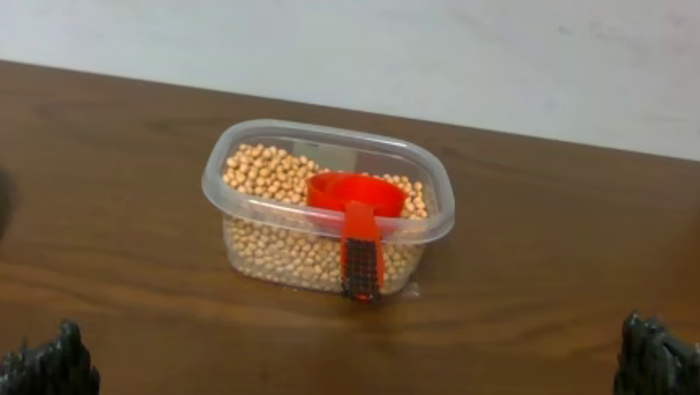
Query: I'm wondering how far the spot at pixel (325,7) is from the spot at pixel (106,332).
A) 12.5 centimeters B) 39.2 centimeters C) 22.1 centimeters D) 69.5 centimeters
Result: B
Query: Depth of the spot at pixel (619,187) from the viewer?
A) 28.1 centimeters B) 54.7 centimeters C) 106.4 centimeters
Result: B
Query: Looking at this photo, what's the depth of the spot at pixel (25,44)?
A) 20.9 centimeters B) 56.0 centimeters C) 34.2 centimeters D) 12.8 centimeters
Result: B
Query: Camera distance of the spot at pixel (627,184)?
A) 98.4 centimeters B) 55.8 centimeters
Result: B
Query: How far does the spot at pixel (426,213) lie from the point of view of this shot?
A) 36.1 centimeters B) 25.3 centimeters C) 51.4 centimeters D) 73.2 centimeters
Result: A
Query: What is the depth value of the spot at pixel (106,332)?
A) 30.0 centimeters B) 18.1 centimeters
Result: A
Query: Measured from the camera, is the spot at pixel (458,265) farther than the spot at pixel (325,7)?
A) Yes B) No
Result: B
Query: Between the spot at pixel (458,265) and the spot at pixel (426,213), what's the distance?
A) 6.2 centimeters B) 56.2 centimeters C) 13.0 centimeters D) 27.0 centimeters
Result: A
